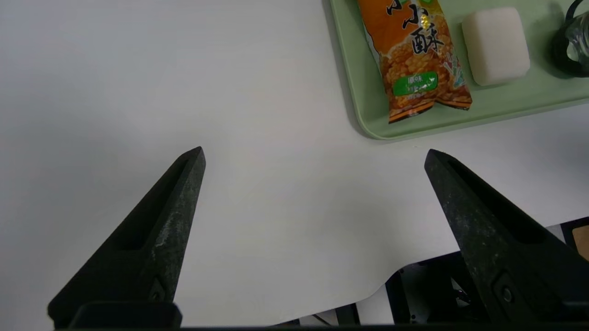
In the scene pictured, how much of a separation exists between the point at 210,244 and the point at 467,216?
26.3cm

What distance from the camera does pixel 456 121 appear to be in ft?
1.153

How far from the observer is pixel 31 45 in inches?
12.03

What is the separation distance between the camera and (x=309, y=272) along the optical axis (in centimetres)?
31.7

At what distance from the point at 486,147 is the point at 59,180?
474 mm

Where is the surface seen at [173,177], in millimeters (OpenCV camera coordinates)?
(-41, 3, 102)

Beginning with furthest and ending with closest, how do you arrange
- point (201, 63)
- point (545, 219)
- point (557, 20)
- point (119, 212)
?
1. point (557, 20)
2. point (545, 219)
3. point (201, 63)
4. point (119, 212)

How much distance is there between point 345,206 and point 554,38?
13.24 inches

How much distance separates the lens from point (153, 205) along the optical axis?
90mm

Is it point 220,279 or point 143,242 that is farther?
point 220,279

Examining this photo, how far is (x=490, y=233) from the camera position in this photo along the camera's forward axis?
3.34 inches

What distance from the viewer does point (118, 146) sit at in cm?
30.6

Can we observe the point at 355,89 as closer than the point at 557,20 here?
Yes

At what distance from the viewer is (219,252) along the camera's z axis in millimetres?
308

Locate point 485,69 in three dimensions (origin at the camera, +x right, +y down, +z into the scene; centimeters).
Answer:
(21.8, -11.2, 33.4)

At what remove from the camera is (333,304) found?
1.040 ft

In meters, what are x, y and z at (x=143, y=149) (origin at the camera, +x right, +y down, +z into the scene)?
(-0.157, -0.019, 0.309)

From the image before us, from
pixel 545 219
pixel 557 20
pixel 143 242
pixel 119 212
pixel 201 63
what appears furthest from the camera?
pixel 557 20

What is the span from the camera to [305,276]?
0.316 m

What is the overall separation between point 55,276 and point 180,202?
29.3 cm

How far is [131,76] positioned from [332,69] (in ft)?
0.718

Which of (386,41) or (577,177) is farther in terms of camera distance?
(577,177)

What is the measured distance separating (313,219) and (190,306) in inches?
6.06
